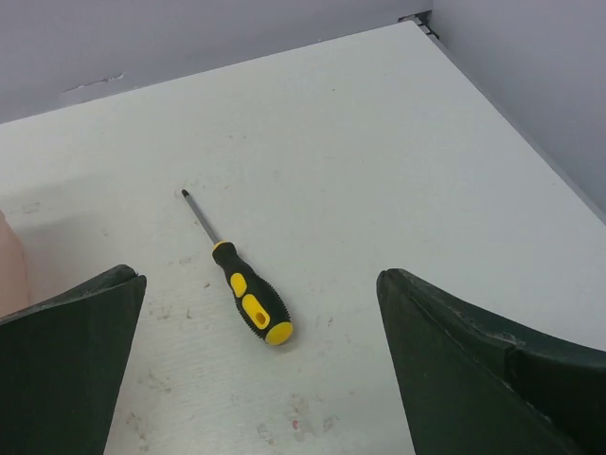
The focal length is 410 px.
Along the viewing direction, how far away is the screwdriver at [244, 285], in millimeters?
286 millimeters
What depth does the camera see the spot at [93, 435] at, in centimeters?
10.5 centimeters
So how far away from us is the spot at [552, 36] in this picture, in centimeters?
37.1 centimeters
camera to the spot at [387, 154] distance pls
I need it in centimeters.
39.1 centimeters
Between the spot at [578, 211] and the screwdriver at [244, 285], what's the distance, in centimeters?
25.8 centimeters
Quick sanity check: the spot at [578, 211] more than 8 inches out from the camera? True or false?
true
